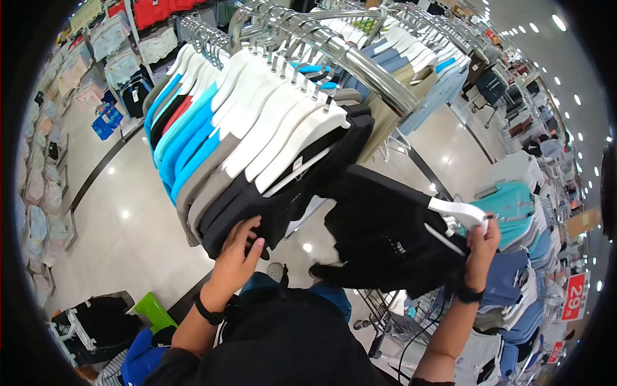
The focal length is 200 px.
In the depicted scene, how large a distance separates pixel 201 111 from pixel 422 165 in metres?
2.08

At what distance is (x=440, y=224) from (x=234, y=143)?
405 mm

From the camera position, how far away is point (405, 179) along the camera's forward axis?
1.80 meters

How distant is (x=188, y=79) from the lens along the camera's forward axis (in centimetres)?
37.0

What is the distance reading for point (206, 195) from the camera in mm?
261

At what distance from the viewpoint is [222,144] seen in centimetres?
26.7

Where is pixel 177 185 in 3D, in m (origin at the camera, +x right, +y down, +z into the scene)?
(-0.232, -0.011, 0.269)

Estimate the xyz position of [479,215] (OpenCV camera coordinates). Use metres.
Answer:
(0.259, 0.038, 0.232)

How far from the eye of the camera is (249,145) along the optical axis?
26.8 cm

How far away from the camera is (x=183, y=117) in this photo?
0.26 meters

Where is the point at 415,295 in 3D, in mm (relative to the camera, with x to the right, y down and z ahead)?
(354, 369, 568)

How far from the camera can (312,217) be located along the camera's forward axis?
1.48m

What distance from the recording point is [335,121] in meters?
0.26

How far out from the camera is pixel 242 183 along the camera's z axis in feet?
0.87
